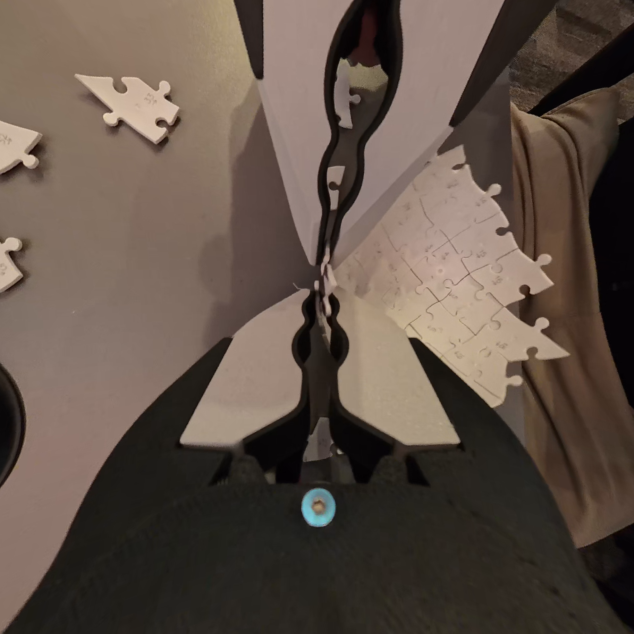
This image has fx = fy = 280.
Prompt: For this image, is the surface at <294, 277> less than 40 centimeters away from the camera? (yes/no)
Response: yes

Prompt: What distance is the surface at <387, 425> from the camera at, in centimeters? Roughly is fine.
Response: Estimated at 7 centimeters.

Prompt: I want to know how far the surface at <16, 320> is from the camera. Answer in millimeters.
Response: It's 126 millimeters away.

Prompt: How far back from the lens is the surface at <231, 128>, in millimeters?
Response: Looks like 155 millimeters.

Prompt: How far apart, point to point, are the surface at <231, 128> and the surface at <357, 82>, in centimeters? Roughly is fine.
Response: Estimated: 9 centimeters.

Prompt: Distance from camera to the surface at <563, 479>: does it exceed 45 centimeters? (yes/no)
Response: no

